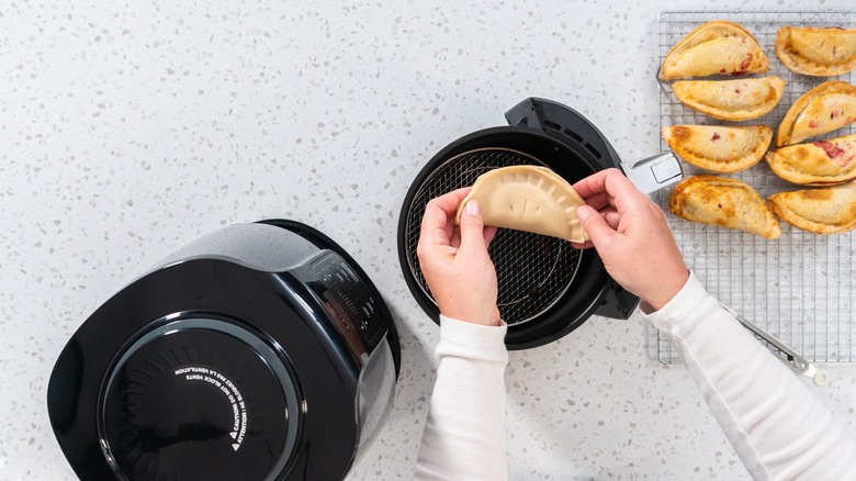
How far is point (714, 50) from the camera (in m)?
0.75
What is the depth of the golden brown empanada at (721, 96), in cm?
75.1
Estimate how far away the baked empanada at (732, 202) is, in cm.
74.8
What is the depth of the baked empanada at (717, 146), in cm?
75.4
